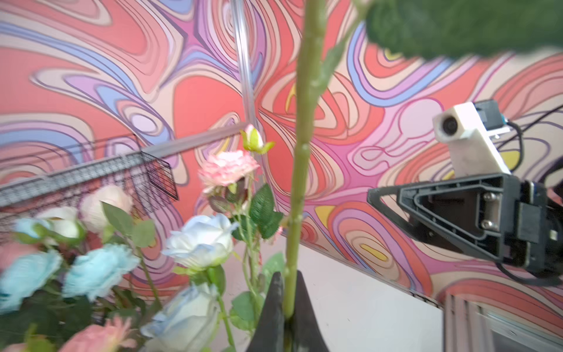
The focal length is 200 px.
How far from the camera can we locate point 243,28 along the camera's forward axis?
0.707 metres

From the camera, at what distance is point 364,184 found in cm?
62.8

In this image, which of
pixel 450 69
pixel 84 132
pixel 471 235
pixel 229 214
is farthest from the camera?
pixel 84 132

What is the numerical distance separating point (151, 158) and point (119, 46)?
265 mm

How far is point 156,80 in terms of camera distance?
0.560m

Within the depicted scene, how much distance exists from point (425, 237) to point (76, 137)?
69.6cm

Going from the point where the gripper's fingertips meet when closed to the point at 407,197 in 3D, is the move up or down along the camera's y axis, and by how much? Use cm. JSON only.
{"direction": "up", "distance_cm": 3.1}

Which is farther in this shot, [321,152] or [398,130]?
[321,152]

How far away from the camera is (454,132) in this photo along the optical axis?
0.213m

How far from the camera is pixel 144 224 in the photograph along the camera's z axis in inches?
11.86

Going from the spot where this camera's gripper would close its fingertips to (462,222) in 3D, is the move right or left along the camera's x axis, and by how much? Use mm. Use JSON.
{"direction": "right", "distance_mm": 162}

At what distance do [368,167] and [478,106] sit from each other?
1.341 feet

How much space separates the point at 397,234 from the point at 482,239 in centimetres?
51.5

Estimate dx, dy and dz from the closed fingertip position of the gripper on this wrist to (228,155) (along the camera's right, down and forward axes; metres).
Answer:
(-0.063, -0.070, 0.135)

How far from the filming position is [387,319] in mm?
545

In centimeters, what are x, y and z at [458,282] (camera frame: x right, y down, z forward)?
(50.3, 29.5, 56.6)

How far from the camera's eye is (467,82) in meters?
0.418

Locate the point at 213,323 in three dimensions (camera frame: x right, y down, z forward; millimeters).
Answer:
(-71, 142, 198)

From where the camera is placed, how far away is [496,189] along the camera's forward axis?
0.158 metres

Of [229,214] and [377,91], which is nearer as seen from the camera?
[229,214]

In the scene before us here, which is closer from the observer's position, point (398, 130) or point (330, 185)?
point (398, 130)

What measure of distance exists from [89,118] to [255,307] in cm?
55.9

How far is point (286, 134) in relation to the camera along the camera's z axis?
75.3 cm

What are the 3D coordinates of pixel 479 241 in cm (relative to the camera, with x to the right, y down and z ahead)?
(16.5, 5.4, 16.5)

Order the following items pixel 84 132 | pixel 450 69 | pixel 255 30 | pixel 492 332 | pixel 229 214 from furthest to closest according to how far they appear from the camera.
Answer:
1. pixel 255 30
2. pixel 492 332
3. pixel 84 132
4. pixel 450 69
5. pixel 229 214

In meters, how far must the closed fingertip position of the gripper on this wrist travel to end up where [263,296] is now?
0.169

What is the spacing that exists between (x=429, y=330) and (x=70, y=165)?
963mm
